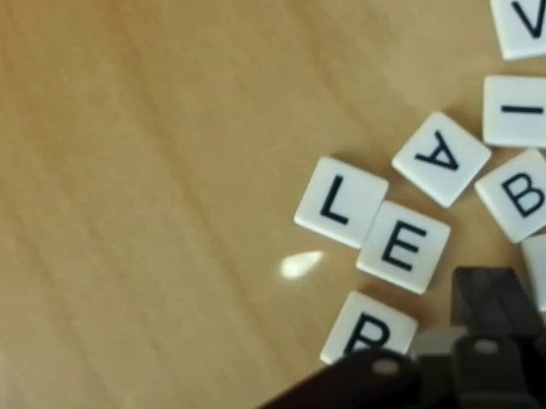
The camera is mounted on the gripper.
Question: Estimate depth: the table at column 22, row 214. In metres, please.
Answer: 0.192

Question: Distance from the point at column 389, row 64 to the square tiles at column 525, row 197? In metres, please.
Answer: 0.050

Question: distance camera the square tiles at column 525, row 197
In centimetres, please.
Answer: 17.6

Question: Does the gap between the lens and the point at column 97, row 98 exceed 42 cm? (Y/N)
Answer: N

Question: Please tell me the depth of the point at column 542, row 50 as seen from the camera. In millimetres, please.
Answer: 182

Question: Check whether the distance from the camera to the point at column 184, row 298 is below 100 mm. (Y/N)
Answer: N

